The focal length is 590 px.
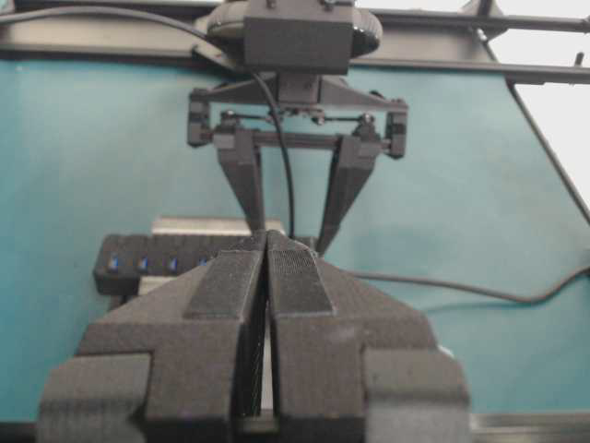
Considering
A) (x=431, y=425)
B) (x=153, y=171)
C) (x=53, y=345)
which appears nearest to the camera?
(x=431, y=425)

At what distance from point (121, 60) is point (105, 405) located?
0.76 metres

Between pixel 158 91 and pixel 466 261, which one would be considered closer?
pixel 466 261

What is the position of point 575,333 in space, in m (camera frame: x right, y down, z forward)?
(0.231, 0.092, 0.463)

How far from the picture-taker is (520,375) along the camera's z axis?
16.95 inches

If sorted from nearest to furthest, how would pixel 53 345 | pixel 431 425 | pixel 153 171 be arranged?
pixel 431 425 < pixel 53 345 < pixel 153 171

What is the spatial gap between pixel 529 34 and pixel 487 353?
25.37 inches

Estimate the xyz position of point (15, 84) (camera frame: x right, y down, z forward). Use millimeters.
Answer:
(-327, -162, 710)

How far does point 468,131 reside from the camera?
680 millimetres

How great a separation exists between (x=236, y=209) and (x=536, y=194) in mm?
307

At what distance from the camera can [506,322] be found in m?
0.47

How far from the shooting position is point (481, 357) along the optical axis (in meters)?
0.44

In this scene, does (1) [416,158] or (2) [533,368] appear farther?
(1) [416,158]

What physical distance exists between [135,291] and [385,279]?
7.96 inches

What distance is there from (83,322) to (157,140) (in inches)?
9.80

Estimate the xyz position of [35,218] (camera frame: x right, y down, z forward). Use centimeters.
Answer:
(-22.6, 0.0, 53.2)

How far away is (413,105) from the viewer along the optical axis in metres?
0.72

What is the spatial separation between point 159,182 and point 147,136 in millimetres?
84

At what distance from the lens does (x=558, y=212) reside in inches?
22.71

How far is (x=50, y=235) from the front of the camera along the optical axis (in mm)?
516

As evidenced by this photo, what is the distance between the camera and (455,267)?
1.680 ft

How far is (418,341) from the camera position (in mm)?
78

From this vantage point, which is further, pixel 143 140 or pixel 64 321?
pixel 143 140
